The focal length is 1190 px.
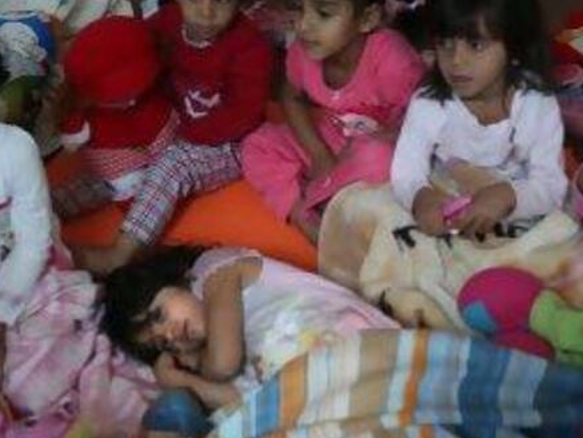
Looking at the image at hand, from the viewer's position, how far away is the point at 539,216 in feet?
5.49

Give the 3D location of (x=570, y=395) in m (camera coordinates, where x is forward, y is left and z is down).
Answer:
(1.41, -0.33, 0.21)

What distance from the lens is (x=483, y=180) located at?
1.72 metres

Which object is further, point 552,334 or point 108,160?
point 108,160

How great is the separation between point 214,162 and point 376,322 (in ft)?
1.61

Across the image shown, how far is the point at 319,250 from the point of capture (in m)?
1.75

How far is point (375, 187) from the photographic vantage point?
1.75 metres

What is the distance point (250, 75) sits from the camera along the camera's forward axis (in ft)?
6.21

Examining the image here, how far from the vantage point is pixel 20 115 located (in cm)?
190

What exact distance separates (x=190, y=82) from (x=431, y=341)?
68 centimetres

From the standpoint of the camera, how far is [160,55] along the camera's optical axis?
190cm

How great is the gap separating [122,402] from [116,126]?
53cm

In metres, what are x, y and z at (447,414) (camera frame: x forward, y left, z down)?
(1.38, -0.18, 0.23)

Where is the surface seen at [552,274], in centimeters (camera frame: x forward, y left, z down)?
(157, -35, 7)

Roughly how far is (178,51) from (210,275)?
455mm

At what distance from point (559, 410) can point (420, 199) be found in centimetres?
41

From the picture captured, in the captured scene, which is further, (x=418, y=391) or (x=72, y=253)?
(x=72, y=253)

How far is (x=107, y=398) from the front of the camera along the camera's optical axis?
1.56 meters

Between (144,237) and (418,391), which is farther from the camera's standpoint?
(144,237)

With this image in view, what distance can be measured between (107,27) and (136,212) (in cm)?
30

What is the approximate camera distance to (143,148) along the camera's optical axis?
6.28ft
